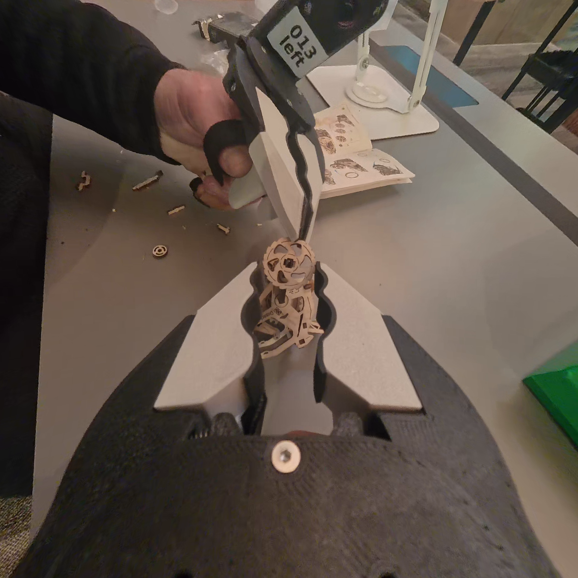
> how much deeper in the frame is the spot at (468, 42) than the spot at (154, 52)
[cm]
Around 116.8 centimetres deeper.
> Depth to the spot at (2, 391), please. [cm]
The depth is 18.4 centimetres.
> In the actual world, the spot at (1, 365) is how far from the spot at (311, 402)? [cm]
24.0 centimetres or so.
